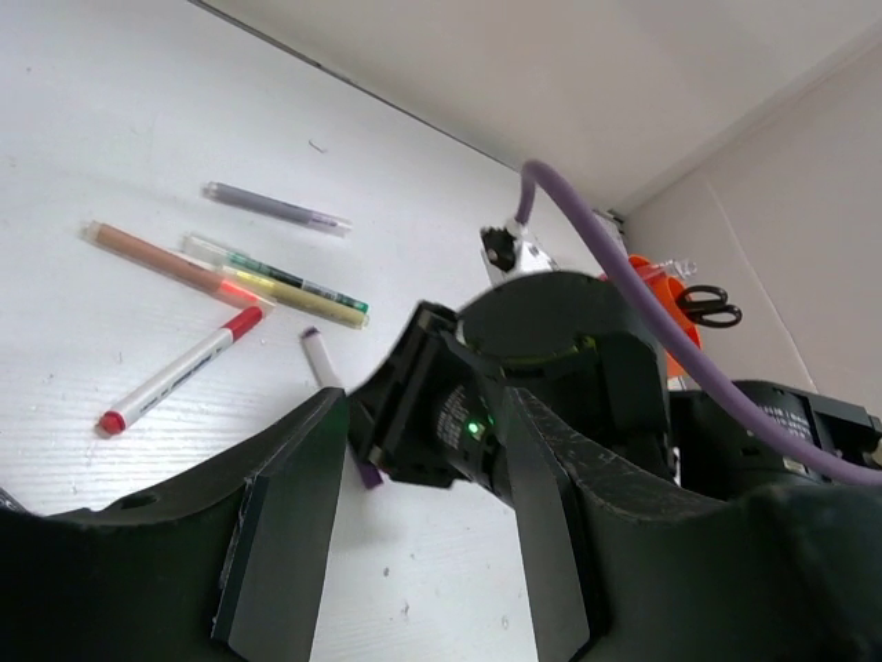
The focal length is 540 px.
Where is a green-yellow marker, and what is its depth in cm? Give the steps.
Location: (197, 247)
Edges: (184, 241), (366, 314)
Apparent size = √((366 − 184)² + (314 − 241)²) = 196 px
Real size ≈ 13.9 cm
Depth = focal length × real size / apparent size = 540 × 13.9 / 196 = 38.3 cm
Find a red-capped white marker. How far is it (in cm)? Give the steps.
Location: (167, 379)
Edges: (103, 430), (257, 307)
Apparent size = √((257 − 103)² + (430 − 307)²) = 197 px
Real size ≈ 12.2 cm
Depth = focal length × real size / apparent size = 540 × 12.2 / 197 = 33.4 cm
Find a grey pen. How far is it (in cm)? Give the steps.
Location: (218, 192)
Edges: (204, 188), (351, 230)
Apparent size = √((351 − 204)² + (230 − 188)²) = 153 px
Real size ≈ 12.2 cm
Depth = focal length × real size / apparent size = 540 × 12.2 / 153 = 43.1 cm
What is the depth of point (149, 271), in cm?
33.7
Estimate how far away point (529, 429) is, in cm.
10.9
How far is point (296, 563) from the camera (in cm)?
10.1
